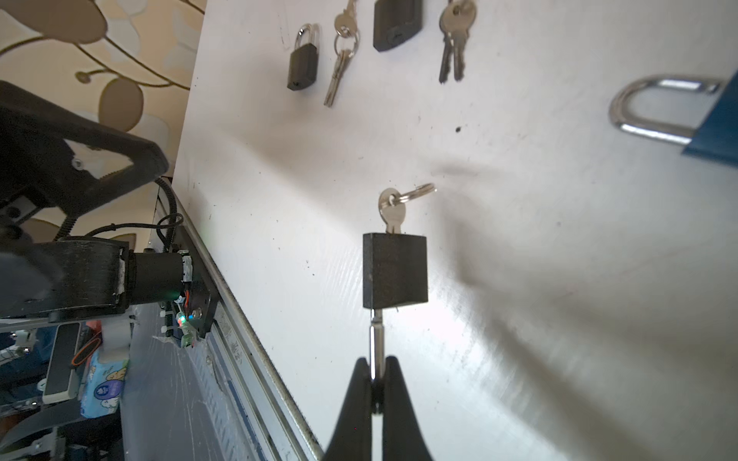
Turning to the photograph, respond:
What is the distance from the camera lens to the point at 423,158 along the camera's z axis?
0.151 m

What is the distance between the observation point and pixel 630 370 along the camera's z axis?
0.091 meters

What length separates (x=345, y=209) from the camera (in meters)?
0.189

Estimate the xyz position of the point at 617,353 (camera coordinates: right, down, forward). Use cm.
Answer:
(8.6, 4.4, 9.3)

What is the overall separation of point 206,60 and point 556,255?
56.0 cm

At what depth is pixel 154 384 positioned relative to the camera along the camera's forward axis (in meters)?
0.465

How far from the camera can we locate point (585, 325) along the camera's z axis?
9.9 centimetres

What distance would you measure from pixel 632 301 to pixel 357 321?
138mm

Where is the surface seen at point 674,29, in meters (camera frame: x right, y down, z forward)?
(0.104, -0.064, 0.090)

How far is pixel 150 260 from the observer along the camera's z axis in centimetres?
33.4

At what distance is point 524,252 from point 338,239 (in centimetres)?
12.2

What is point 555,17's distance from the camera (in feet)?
0.372

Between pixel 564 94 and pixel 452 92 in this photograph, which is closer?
pixel 564 94

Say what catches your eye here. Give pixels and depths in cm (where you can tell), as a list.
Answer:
- small black padlock [394, 271]: 10.5 cm
- silver key [391, 212]

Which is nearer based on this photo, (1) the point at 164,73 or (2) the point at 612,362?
(2) the point at 612,362

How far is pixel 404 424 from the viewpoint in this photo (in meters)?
0.063

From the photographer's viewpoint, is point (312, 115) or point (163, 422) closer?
point (312, 115)

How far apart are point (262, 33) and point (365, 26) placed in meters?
0.184
